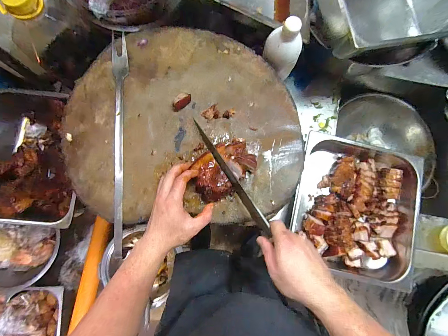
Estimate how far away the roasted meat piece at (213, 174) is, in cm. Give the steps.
Opposite edges: (196, 192), (252, 153)
True size: about 12.9 cm
Size in the image = sqrt((252 - 196)^2 + (192 - 153)^2) = 68 px
Focal length: about 230 px
Distance = focal length * true size / size in the image = 230 * 12.9 / 68 = 43.6 cm
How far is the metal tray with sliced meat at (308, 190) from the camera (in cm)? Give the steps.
Opposite edges: (374, 146), (345, 277)
True size: about 36.6 cm
Size in the image = sqrt((374 - 345)^2 + (277 - 146)^2) = 134 px
Distance = focal length * true size / size in the image = 230 * 36.6 / 134 = 62.8 cm
